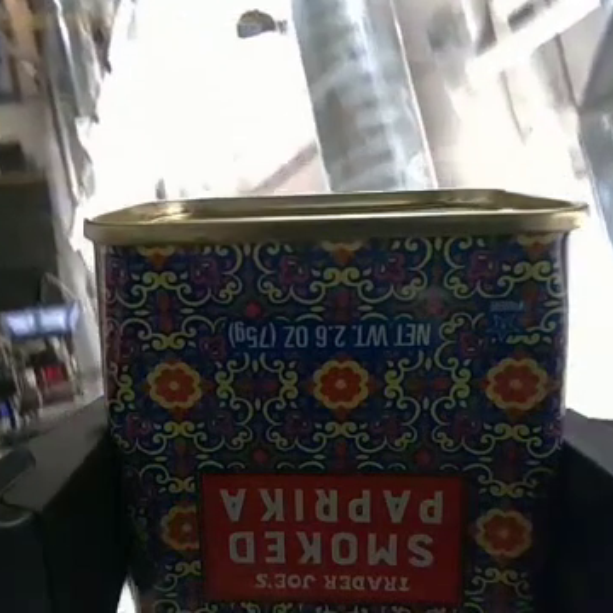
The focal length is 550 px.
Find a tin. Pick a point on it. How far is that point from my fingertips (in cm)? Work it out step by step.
Where the fingertips would meet: pixel (315, 407), depth ≈ 11.0 cm
Tin: pixel (338, 401), depth ≈ 7.3 cm
Ahead = object depth - fingertip depth = 7.3 - 11.0 = -3.7 cm
Right of the fingertips ≈ 0.0 cm
Down from the fingertips ≈ -0.7 cm
Straight-line distance = √(ahead² + right² + down²) = √((-3.7)² + 0.0² + (-0.7)²) = 3.8 cm
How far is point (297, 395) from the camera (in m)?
0.073
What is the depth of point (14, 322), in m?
3.187
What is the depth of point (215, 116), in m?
3.467
